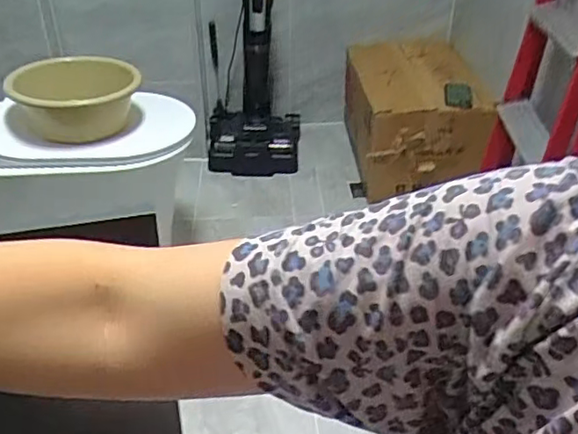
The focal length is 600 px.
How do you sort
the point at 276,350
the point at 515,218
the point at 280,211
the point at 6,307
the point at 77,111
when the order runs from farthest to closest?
1. the point at 280,211
2. the point at 77,111
3. the point at 6,307
4. the point at 276,350
5. the point at 515,218

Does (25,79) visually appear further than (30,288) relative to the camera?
Yes

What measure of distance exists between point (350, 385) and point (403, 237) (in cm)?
7.7

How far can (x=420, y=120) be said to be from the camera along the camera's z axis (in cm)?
161.7

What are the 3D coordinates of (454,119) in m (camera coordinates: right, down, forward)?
(0.436, -0.256, 1.574)

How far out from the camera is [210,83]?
6.526ft

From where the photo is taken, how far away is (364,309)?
0.260 metres

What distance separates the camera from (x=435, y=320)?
25.1cm

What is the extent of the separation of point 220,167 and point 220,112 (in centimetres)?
27.3

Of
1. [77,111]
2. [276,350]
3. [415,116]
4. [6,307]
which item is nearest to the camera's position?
[276,350]

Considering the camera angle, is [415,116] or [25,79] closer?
[25,79]

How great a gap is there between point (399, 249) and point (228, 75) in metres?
1.868

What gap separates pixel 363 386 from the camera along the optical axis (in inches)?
11.10

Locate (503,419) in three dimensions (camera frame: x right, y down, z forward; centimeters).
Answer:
(8.6, 8.2, 24.1)

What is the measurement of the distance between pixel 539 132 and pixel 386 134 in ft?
1.429

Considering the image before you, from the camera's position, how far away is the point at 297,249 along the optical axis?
27.7 centimetres

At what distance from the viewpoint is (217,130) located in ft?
6.740

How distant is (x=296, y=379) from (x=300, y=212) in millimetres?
1580

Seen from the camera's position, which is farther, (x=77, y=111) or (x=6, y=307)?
(x=77, y=111)

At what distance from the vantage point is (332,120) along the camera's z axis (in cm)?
219.1

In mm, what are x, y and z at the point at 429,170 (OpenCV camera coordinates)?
(396, -130, 1689)

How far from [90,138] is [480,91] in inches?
40.93

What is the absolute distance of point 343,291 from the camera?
0.861 feet
